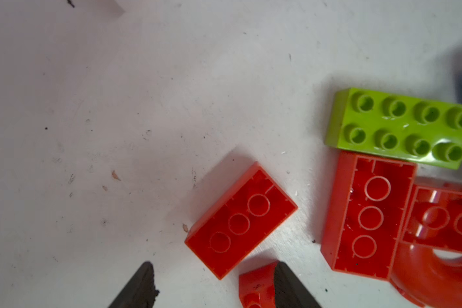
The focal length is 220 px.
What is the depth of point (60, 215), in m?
0.17
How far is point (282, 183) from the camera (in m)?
0.15
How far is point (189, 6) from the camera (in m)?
0.14
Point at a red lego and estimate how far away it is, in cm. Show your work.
Position in the image: (252, 209)
Endpoints: (199, 257), (277, 184)
Span in pixels = √((277 − 199)² + (257 − 184)²) = 107 px
True span ≈ 6.4 cm
Distance from the camera = focal length × true span / span in pixels = 220 × 6.4 / 107 = 13.2 cm
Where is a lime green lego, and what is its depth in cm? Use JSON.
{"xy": [412, 129], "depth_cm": 11.7}
